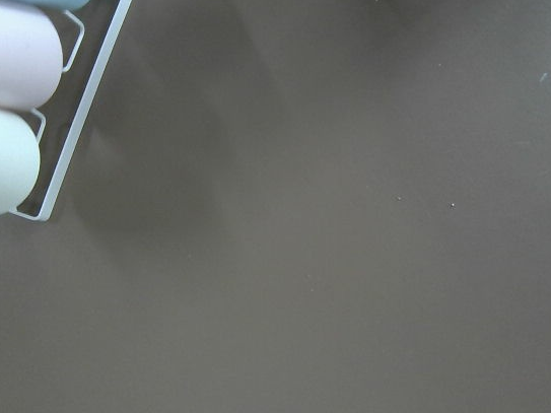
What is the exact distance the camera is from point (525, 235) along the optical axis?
0.363 metres

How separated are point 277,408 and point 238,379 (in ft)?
0.124

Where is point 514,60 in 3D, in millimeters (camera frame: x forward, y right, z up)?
(380, 193, 118)

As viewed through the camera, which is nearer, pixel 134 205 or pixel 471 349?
pixel 471 349

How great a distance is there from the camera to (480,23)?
386 millimetres

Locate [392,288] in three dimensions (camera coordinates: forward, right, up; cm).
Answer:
(36.9, 9.2, -6.5)

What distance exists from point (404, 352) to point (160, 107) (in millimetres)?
283

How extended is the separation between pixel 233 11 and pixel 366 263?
0.789ft

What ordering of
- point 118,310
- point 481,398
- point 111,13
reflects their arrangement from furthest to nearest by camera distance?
point 111,13
point 118,310
point 481,398

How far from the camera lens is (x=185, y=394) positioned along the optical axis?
37.6 cm

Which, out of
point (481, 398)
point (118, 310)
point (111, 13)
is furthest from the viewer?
point (111, 13)

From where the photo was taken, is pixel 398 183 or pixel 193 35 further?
pixel 193 35

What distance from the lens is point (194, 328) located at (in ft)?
1.250

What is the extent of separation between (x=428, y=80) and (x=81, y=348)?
35.9cm

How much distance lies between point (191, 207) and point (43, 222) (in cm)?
12.8

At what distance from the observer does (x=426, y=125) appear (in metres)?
0.381

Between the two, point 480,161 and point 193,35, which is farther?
point 193,35

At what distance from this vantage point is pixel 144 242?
0.394 m

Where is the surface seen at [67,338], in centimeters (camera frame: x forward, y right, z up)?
(39.1, -17.2, -10.9)

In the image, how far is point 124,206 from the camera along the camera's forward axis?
1.309 ft

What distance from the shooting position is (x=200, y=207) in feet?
1.287

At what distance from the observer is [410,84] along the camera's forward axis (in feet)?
1.268

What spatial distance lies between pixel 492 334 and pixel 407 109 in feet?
0.622
